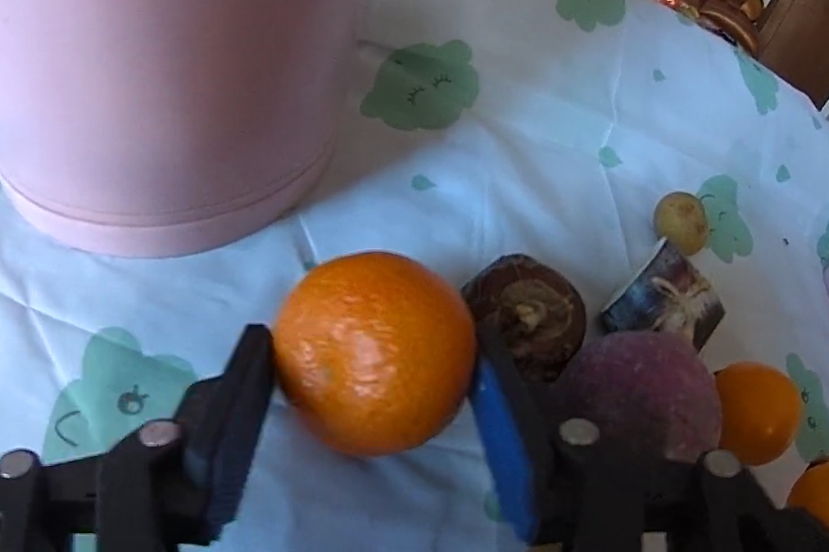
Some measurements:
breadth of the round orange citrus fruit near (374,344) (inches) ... 1.7
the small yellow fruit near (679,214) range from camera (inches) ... 7.5
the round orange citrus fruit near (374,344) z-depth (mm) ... 96
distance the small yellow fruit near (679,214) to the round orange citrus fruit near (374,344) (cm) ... 16.7
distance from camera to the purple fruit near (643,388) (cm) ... 9.8
